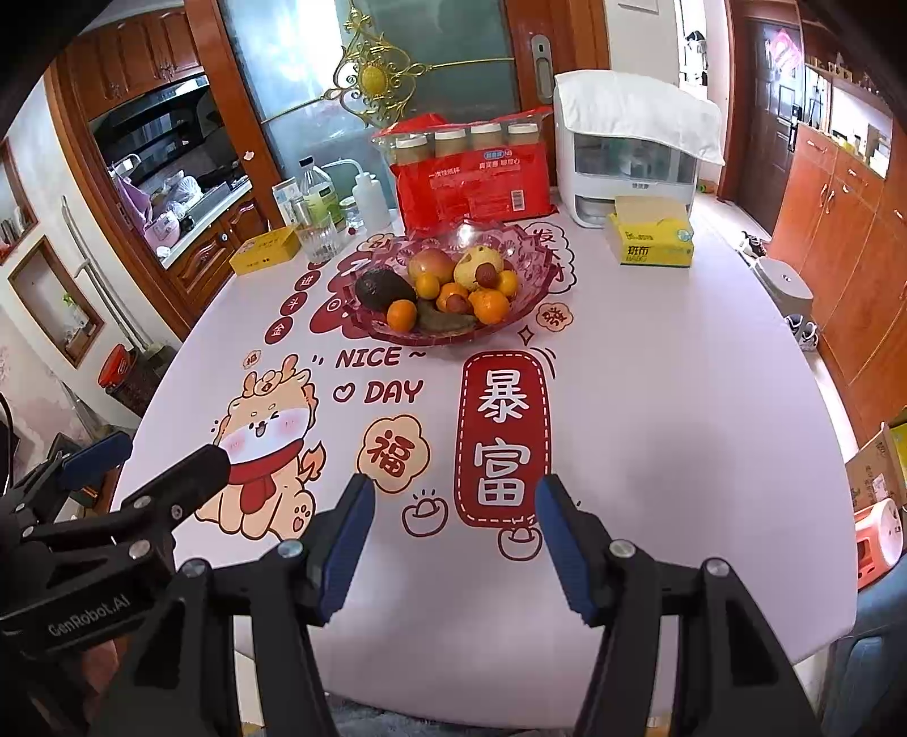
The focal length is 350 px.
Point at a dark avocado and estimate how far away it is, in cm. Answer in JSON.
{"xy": [379, 287], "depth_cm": 40.4}
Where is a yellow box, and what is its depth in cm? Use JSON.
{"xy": [653, 231], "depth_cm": 43.9}
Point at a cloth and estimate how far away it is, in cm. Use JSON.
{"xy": [253, 474], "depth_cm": 36.7}
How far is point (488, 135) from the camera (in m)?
0.481
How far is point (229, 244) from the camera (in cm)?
140.8
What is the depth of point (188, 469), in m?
0.095
